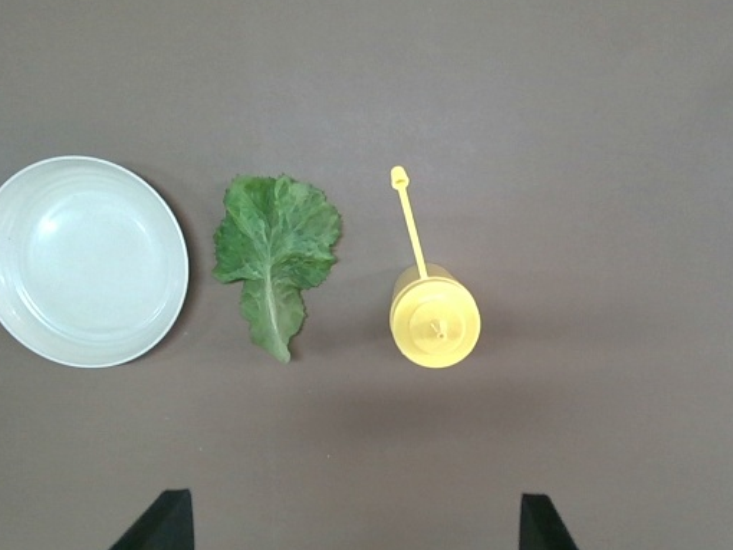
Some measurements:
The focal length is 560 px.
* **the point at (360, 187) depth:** 53.7 cm
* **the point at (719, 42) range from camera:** 50.6 cm
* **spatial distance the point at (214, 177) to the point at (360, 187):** 13.9 cm
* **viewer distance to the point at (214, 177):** 54.4 cm
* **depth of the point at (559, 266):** 53.1 cm
